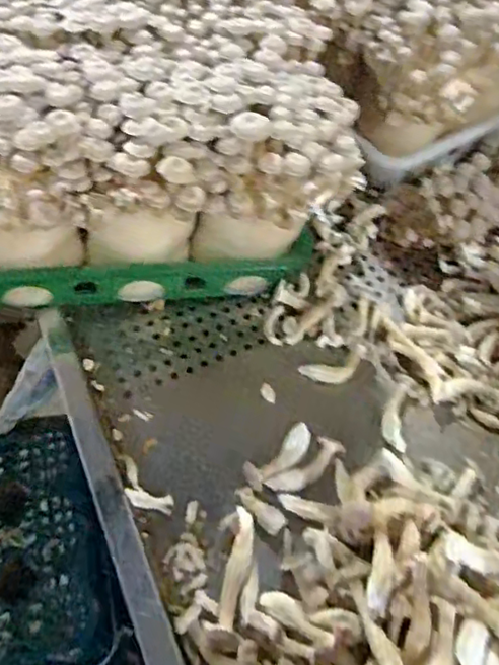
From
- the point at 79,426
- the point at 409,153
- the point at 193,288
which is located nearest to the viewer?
the point at 79,426

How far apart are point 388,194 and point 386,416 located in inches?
14.77

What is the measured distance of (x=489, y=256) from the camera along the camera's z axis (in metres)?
0.914

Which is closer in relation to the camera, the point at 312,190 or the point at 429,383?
the point at 312,190

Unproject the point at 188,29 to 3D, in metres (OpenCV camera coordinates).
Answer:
(-0.077, -0.386, 0.722)

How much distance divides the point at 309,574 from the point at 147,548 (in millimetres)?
159

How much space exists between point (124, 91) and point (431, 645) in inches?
22.99

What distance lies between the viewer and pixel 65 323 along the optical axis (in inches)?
31.41

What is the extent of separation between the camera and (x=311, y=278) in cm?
87.0

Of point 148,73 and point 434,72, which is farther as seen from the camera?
point 434,72

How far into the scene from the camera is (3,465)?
1347mm

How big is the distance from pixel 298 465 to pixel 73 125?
1.440 feet

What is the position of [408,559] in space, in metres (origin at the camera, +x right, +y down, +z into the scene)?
(0.144, 0.199, 0.655)

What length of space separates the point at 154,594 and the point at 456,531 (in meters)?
0.302

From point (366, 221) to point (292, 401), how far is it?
0.303 metres

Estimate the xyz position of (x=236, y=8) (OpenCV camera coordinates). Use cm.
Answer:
(-1.4, -42.0, 73.1)

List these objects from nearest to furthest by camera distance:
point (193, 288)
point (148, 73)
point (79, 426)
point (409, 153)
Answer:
point (148, 73), point (79, 426), point (193, 288), point (409, 153)

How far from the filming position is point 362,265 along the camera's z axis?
35.74 inches

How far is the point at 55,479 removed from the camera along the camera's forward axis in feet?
4.395

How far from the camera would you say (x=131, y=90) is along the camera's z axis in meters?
0.606

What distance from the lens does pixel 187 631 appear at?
0.635 meters

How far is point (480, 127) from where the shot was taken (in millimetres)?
975

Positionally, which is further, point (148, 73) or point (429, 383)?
point (429, 383)
